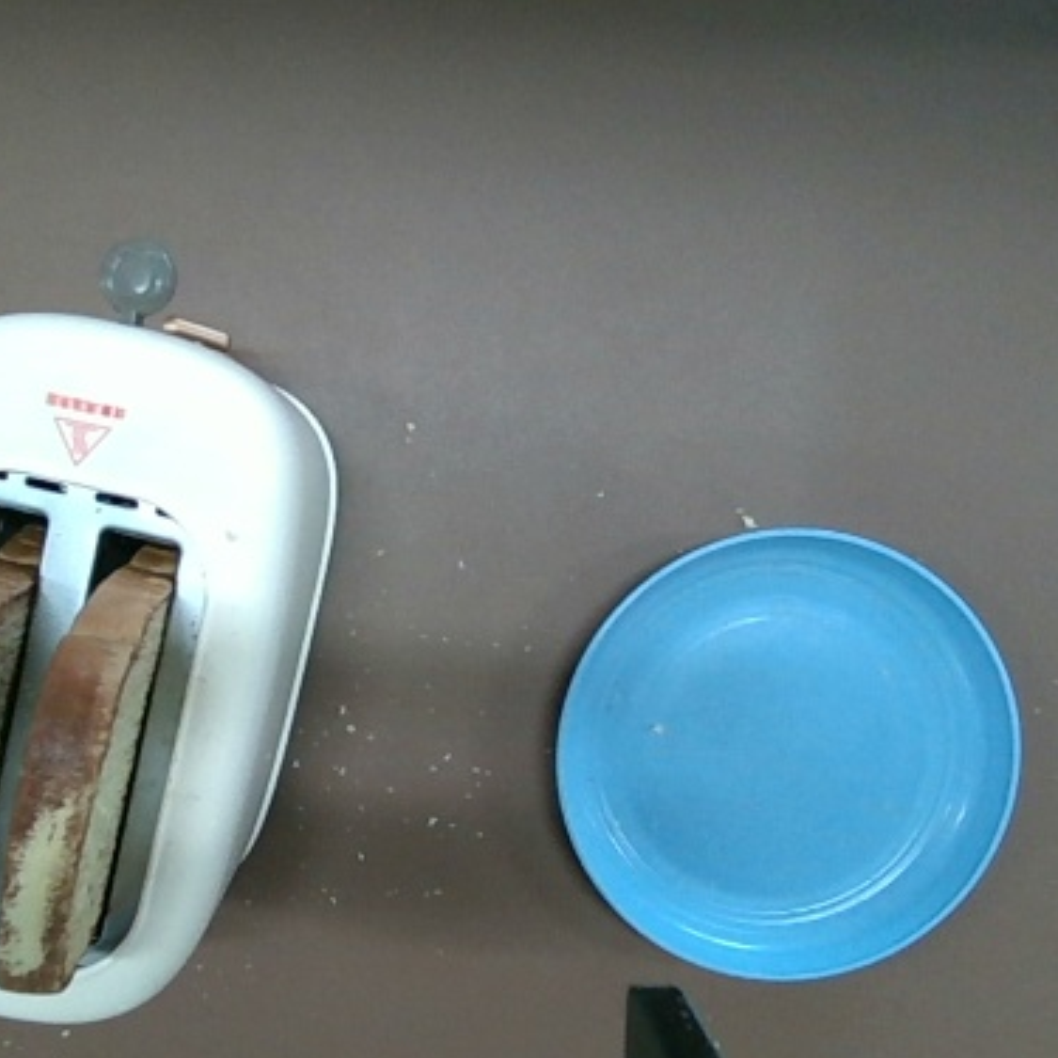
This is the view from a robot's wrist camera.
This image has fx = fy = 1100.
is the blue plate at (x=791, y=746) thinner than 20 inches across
yes

